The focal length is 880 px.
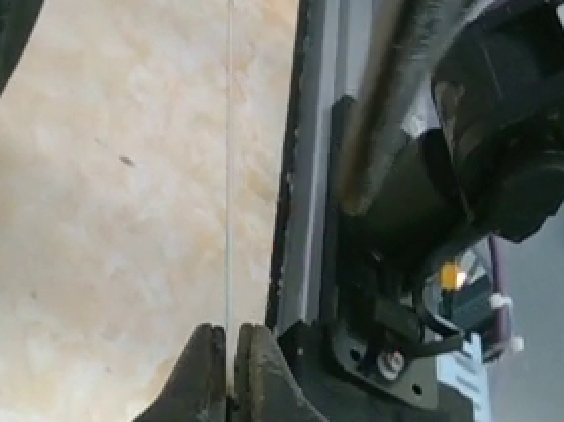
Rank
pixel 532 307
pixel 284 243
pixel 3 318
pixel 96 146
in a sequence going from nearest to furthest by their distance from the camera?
pixel 3 318 < pixel 96 146 < pixel 284 243 < pixel 532 307

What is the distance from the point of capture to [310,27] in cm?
60.1

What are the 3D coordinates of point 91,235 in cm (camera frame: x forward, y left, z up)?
(36.3, 8.0, -1.0)

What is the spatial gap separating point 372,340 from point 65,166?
0.168 metres

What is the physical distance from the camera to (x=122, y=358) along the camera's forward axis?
33.9cm

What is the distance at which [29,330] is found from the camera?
0.318m

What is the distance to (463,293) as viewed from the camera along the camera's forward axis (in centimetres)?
50.3

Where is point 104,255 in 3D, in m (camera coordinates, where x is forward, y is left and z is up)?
(0.362, 0.075, -0.019)

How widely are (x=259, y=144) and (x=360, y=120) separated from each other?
1.072ft

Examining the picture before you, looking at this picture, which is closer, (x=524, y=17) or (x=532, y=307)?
(x=524, y=17)

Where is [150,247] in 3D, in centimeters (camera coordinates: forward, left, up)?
(38.1, 5.8, -1.6)

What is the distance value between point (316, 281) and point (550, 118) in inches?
5.23

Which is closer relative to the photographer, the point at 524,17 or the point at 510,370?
the point at 524,17

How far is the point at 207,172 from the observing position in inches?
17.08

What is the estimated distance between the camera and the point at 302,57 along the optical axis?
1.894 feet

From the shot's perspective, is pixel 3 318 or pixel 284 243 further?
pixel 284 243

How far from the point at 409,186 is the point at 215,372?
1.070 feet

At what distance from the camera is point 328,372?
401mm

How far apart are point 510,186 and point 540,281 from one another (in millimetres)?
222

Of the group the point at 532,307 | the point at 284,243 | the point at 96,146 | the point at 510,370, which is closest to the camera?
the point at 96,146

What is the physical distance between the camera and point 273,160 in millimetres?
478

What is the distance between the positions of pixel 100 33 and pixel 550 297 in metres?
0.342

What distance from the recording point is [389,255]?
450 millimetres
